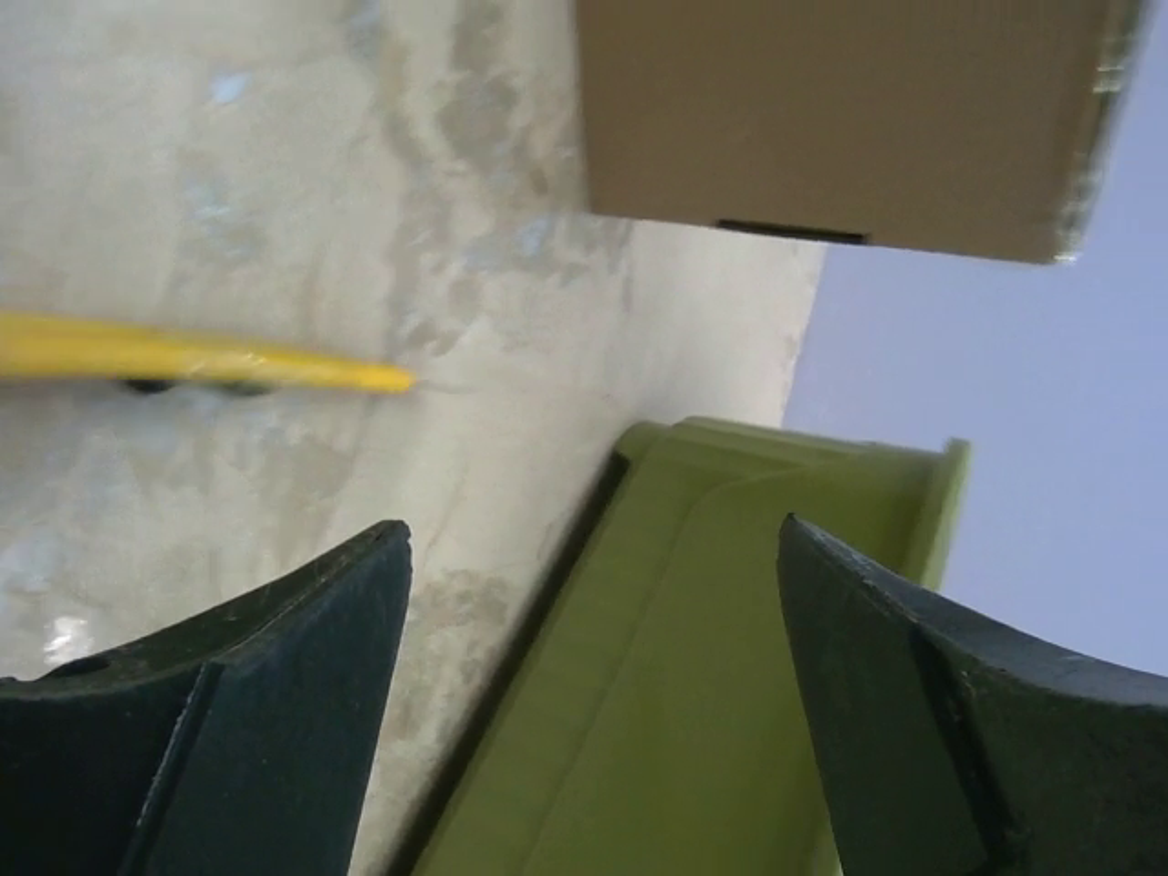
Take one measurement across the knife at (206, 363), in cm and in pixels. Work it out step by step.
True span ≈ 1.3 cm
Opposite edges: (205, 385), (209, 332)
Span in the image = √((209 - 205)² + (385 - 332)²) = 53 px
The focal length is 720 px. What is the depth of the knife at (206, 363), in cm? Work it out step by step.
Distance from the camera = focal length × true span / span in the image = 720 × 1.3 / 53 = 17.7 cm
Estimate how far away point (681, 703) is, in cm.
28.7
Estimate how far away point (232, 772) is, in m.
0.078
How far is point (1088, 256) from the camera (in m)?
0.599
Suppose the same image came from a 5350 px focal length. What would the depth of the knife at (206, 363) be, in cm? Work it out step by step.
Distance from the camera = focal length × true span / span in the image = 5350 × 1.3 / 53 = 131.2 cm
